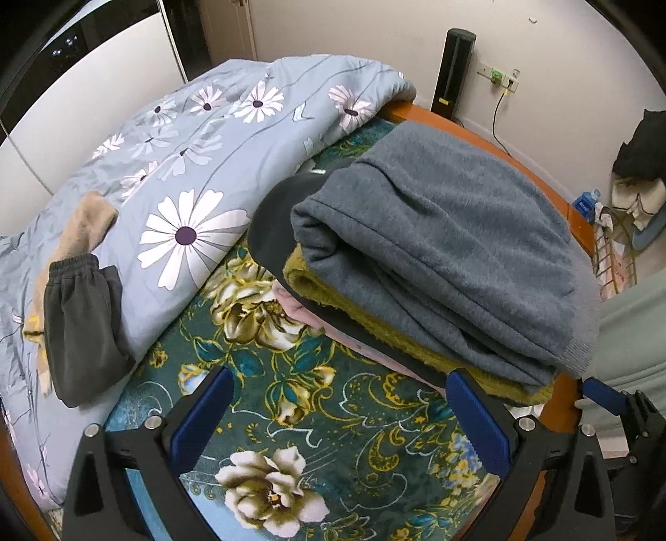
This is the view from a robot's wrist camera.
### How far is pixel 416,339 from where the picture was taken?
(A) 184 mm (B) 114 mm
A

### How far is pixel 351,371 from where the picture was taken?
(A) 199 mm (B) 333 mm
B

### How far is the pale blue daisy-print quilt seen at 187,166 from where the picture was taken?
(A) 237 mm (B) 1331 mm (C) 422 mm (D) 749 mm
C

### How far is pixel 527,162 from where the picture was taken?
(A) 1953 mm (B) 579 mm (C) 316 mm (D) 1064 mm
D

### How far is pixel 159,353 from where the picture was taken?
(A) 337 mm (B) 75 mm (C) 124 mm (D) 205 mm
A

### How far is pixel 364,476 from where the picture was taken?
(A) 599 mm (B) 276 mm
B

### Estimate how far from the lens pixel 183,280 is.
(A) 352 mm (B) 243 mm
A

